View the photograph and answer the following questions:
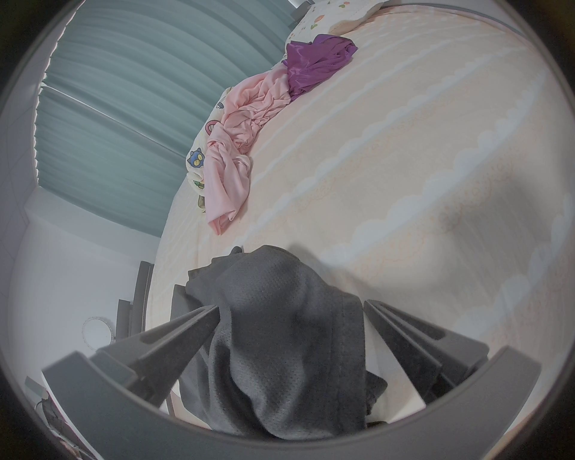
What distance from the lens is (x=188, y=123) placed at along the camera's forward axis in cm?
110.0

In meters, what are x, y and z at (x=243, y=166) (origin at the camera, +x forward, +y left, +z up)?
(0.239, 0.072, 0.106)

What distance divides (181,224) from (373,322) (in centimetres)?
65.1

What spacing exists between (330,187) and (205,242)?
0.255 m

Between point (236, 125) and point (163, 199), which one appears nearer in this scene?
point (236, 125)

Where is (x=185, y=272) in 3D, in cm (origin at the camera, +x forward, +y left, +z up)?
(31.9, 23.8, -9.9)

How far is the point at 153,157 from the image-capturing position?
47.79 inches

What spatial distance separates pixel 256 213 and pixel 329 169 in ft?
0.328

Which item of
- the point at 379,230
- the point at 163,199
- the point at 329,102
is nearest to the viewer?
the point at 379,230

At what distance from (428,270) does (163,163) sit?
200.7cm

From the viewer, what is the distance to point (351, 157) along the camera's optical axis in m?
0.123

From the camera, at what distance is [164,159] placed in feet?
4.190

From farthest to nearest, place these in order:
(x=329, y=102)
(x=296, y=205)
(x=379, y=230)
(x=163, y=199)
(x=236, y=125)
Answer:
(x=163, y=199) → (x=236, y=125) → (x=329, y=102) → (x=296, y=205) → (x=379, y=230)

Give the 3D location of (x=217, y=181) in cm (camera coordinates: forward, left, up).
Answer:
(20.7, 10.0, 7.2)

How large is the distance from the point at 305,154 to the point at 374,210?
0.354 ft

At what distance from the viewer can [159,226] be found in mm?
1981

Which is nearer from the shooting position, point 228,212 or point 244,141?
point 228,212

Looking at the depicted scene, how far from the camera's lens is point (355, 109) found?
137 millimetres

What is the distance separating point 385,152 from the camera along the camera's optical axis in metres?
0.102

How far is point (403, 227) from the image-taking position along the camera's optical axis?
3.19 inches

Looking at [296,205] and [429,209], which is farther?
[296,205]

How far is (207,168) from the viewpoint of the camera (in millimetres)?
226

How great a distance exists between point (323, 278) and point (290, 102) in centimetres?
32.6
